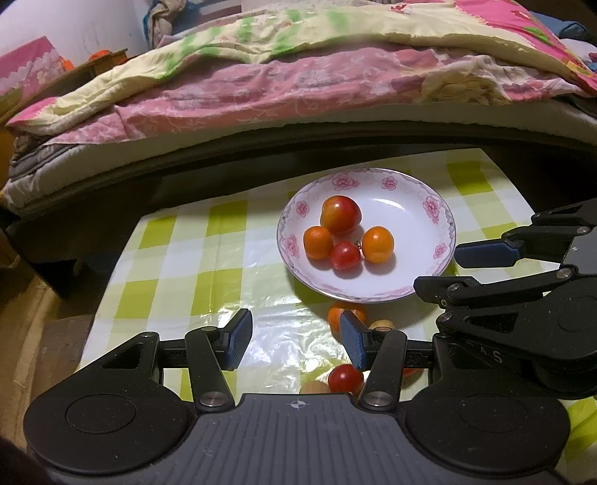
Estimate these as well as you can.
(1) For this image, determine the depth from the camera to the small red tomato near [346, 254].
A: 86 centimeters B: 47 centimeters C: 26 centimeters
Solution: C: 26 centimeters
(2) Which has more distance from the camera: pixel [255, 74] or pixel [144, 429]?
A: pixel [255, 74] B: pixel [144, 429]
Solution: A: pixel [255, 74]
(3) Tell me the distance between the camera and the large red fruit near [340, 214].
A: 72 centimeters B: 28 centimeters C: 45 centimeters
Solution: B: 28 centimeters
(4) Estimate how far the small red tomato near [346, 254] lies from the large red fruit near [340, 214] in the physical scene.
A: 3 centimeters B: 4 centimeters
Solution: B: 4 centimeters
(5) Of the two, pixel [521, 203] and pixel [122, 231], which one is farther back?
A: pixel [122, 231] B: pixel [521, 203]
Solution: A: pixel [122, 231]
